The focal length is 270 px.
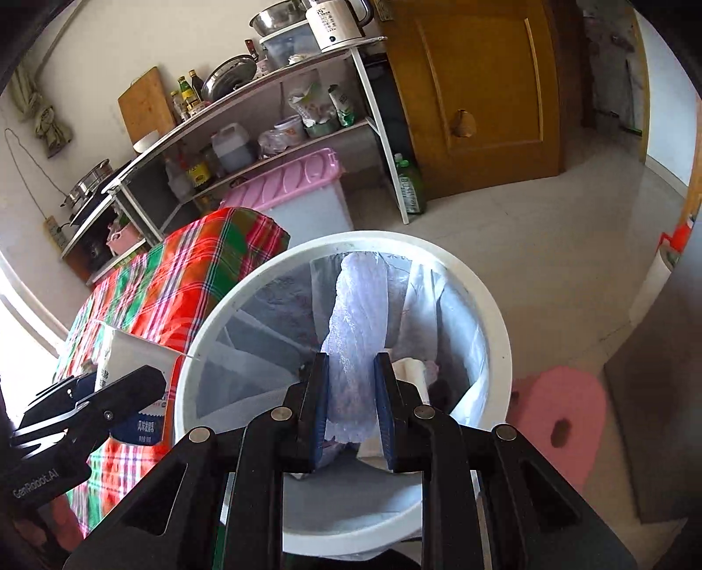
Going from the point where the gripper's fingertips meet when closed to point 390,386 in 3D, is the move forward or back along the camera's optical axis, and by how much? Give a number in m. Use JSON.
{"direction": "back", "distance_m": 0.036}

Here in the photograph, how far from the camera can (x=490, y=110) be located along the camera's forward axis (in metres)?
0.78

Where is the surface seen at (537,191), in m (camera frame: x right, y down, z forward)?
(0.866, -0.476, 0.951)

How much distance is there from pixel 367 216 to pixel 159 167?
1071mm

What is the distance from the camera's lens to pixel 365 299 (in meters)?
0.14

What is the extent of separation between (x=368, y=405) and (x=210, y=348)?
0.555 ft

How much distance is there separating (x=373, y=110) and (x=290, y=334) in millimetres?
764

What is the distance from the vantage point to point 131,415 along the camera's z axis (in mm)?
88

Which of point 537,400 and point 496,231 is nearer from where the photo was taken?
point 537,400

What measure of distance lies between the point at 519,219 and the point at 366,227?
64.3cm

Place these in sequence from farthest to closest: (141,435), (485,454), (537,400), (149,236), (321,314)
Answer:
1. (149,236)
2. (537,400)
3. (321,314)
4. (141,435)
5. (485,454)

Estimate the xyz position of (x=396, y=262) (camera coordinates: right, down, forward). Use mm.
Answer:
(40, -28, 223)

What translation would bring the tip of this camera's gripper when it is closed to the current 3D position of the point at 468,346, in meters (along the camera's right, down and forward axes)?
(0.083, 0.000, 0.046)

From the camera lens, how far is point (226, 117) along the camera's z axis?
0.95 meters

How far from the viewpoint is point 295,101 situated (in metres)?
0.80

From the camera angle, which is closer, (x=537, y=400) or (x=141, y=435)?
(x=141, y=435)

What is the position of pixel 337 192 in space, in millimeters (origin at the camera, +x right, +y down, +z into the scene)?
(-38, -344, 857)

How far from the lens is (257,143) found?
1.05 metres

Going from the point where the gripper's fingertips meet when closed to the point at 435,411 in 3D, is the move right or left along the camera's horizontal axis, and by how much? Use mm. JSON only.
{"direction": "right", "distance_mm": 27}

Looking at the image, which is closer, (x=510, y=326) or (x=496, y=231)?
(x=510, y=326)

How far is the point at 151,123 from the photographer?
0.85 meters

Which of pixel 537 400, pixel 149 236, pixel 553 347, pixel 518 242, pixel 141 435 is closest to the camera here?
pixel 141 435

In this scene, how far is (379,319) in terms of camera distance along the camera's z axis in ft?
0.44

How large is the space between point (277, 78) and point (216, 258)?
73.2cm

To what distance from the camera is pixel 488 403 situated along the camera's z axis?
10.9cm

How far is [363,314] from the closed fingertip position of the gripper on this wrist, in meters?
0.03

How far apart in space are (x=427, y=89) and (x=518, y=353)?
0.93m
